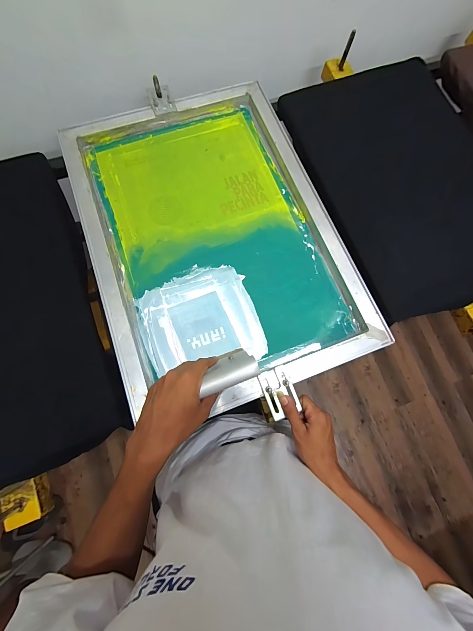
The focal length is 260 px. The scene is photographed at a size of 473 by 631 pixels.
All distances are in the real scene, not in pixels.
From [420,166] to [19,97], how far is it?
91.6 centimetres

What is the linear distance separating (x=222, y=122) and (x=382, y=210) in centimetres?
43.0

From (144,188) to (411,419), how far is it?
156.7cm

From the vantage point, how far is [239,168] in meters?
0.582

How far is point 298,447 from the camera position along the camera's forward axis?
1.283 ft

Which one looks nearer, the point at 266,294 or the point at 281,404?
the point at 281,404

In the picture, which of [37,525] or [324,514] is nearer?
[324,514]

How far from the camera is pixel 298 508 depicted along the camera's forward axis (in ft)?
0.812

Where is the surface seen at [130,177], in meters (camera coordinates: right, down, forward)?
(-0.231, -0.301, 0.566)

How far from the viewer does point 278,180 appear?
1.885 feet

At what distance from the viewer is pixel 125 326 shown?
0.458m

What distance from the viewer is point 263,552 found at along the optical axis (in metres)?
0.199

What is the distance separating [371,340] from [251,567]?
38.7 cm

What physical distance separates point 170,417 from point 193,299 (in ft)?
0.825

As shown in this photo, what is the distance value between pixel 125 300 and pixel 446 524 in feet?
5.812

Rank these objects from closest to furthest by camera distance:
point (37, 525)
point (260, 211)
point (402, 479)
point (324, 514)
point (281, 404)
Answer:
point (324, 514) → point (281, 404) → point (260, 211) → point (37, 525) → point (402, 479)

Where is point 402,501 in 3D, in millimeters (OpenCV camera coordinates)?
(794, 885, 1237)

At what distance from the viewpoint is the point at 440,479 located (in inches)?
50.66

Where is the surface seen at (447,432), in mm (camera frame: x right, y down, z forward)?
(1073, 596, 1317)

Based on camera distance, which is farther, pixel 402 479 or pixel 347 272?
pixel 402 479

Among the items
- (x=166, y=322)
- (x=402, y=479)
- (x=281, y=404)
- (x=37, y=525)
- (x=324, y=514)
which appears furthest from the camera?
(x=402, y=479)

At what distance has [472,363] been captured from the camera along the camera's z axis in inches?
54.24

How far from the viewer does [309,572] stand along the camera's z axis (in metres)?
0.184
